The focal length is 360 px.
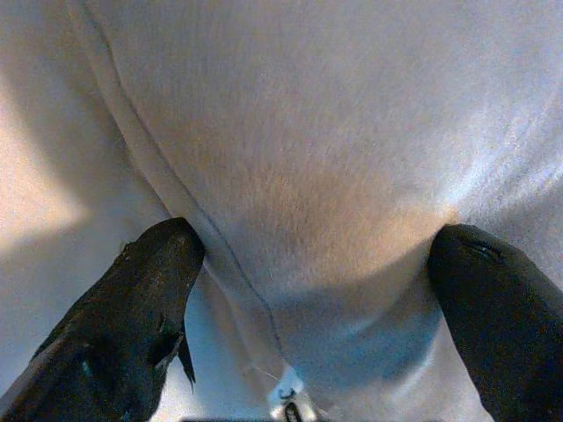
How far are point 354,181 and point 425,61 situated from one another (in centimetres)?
2.8

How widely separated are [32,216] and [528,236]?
0.459ft

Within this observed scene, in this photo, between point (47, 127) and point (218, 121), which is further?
point (47, 127)

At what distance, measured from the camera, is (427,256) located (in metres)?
0.088

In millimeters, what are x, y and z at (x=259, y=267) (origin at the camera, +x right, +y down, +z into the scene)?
(-5, 12, 80)

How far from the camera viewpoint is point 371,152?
0.241ft

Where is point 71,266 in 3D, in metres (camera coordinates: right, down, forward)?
(-0.061, 0.015, 0.103)

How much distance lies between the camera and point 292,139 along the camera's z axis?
0.227ft

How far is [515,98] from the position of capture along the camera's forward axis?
0.083m

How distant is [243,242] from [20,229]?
2.50 inches

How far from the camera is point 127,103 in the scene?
72 mm

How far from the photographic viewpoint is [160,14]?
0.063 meters

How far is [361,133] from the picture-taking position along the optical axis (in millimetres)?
72

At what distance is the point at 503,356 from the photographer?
6.9 cm

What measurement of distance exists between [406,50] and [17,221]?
0.104 meters

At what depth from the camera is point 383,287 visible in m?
0.084

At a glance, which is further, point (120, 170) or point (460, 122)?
point (120, 170)

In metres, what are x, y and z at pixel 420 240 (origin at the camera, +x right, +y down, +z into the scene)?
(0.032, 0.006, 0.084)

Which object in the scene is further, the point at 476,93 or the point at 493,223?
the point at 493,223

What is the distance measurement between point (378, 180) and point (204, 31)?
4.4cm
